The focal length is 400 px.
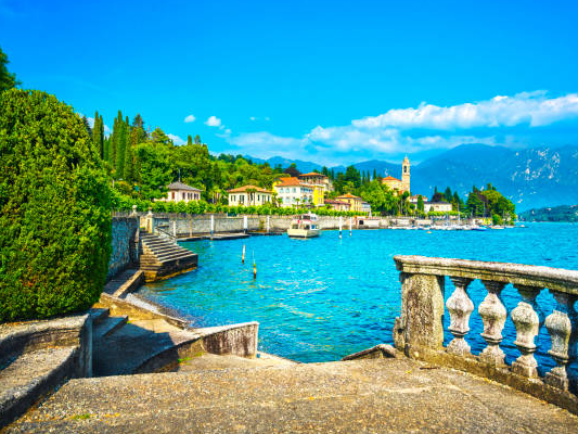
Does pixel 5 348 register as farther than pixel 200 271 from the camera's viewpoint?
No

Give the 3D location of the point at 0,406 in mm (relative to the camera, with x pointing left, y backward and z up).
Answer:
(2124, -3031, -1396)

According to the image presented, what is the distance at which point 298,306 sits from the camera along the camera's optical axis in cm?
2188

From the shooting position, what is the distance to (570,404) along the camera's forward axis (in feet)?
10.8

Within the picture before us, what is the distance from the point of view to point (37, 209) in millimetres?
4787

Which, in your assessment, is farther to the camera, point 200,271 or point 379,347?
point 200,271

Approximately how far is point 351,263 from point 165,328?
3489 centimetres

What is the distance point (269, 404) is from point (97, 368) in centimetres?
452

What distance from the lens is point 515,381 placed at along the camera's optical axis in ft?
12.6

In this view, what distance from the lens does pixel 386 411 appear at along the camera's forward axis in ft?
10.9

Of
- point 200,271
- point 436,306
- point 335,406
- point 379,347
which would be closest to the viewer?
point 335,406

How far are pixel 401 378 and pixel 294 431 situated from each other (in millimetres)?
1619

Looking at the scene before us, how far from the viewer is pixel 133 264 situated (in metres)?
28.3

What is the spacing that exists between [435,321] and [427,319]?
0.09 metres

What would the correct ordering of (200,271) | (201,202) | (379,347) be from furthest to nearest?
(201,202)
(200,271)
(379,347)

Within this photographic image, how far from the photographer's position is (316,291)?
26.8 m

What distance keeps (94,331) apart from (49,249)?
15.3ft

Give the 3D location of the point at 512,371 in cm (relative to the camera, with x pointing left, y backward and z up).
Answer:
(-220, -388, -152)

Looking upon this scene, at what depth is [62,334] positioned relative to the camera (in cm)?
455

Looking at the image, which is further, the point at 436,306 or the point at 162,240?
the point at 162,240

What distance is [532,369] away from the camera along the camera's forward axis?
3.74 metres

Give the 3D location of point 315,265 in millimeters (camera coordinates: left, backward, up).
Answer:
(-2711, -41385, -4989)

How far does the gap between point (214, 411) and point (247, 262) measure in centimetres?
3851
